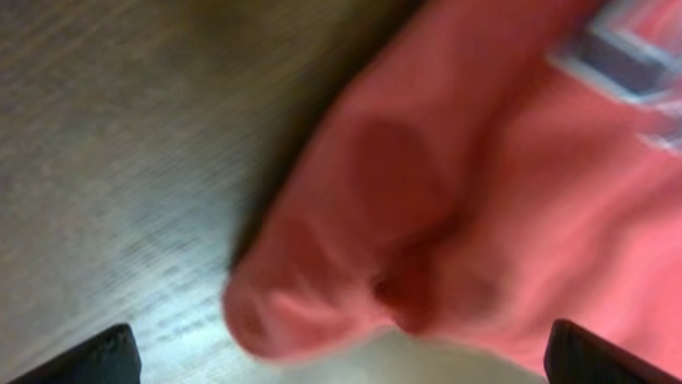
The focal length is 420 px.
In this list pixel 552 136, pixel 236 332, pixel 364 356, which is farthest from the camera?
pixel 364 356

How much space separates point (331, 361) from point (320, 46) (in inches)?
5.07

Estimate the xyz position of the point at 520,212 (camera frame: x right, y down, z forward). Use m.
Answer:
(0.056, 0.006, 0.130)

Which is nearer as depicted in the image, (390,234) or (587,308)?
(390,234)

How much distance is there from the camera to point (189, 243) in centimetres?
13.6

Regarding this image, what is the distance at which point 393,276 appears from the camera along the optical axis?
0.144 metres

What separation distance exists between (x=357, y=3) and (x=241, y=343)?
0.406ft

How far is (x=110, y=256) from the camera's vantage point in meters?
0.136

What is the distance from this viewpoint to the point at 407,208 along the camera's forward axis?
0.134 metres

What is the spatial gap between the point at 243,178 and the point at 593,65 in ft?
0.335

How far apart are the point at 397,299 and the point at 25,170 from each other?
11.9cm

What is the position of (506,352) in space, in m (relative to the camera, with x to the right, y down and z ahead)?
(0.067, 0.065, 0.168)

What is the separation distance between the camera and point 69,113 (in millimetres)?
110

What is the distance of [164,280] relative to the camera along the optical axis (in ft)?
0.472

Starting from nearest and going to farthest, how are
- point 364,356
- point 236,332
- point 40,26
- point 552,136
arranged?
1. point 40,26
2. point 552,136
3. point 236,332
4. point 364,356

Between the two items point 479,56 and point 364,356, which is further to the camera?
point 364,356

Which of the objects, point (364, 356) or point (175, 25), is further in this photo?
point (364, 356)

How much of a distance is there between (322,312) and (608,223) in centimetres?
10.5

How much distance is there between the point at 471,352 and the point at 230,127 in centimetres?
14.1

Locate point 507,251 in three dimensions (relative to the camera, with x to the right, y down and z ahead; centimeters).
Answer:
(5.4, 1.9, 13.5)

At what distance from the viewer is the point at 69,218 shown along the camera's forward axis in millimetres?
127

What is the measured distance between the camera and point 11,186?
120 millimetres

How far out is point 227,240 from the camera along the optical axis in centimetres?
13.7
